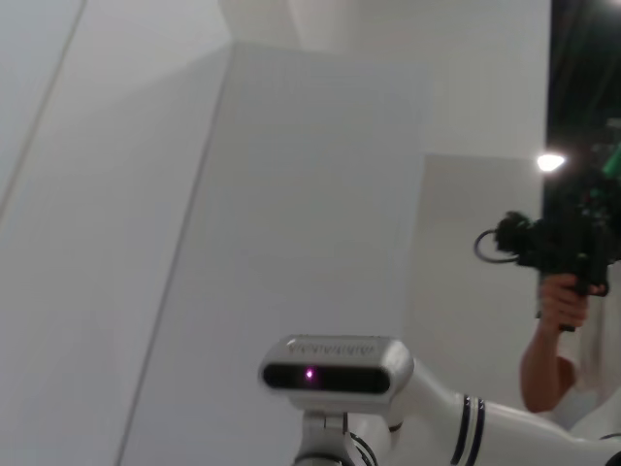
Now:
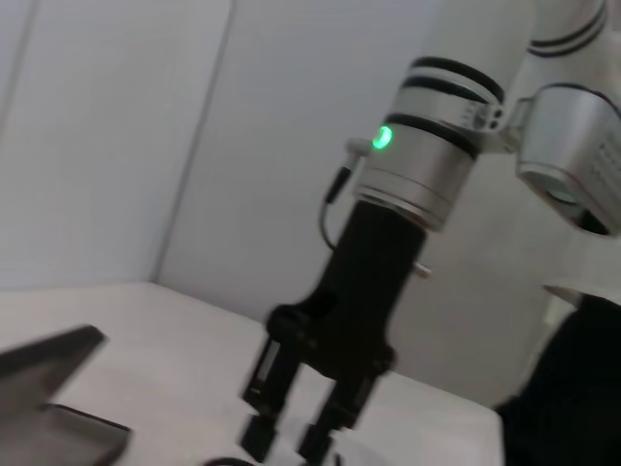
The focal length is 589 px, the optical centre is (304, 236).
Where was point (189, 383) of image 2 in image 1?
out of view
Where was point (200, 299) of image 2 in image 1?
out of view
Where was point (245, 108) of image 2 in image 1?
[184, 402]
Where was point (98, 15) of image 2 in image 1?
[26, 338]
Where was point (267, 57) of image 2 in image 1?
[205, 346]
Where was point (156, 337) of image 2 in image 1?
out of view
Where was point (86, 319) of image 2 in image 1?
out of view
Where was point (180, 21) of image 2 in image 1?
[114, 324]
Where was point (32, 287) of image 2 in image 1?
out of view
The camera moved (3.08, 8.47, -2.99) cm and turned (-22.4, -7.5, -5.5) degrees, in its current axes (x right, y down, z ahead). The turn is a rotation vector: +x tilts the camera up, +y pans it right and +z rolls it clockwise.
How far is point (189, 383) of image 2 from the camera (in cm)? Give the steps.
Match in image 1: out of view, so can't triangulate
Depth by eye: about 59.2 cm
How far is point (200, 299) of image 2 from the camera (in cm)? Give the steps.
Match in image 1: out of view, so can't triangulate
Depth by eye: about 97.6 cm
